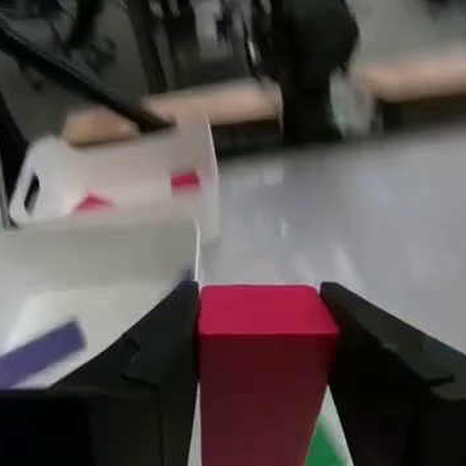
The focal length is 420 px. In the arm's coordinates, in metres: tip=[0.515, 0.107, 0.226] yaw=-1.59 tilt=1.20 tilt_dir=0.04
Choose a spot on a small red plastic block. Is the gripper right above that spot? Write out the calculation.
Small red plastic block: pixel (266, 356)
Spot straight below the gripper: (250, 303)
Offset right in the image ~ 0.003 m
Offset up in the image ~ -0.021 m
Image right, in the arm's axes = (cos(yaw), sin(yaw)) = (cos(-1.59), sin(-1.59)) = (-0.019, -1.000)
Image up, in the arm's axes = (-sin(yaw), cos(yaw)) = (1.000, -0.019)
Move = offset right * image right + offset up * image up = 0.003 * (-0.019, -1.000) + (-0.021) * (1.000, -0.019) = (-0.021, -0.003) m
New position = tip + move = (0.515, 0.107) + (-0.021, -0.003) = (0.494, 0.104) m
Length of the move = sqrt((-0.021)**2 + (-0.003)**2) = 0.021 m
Lined up (within 0.02 m)? 0.021 >= 0.02, so no
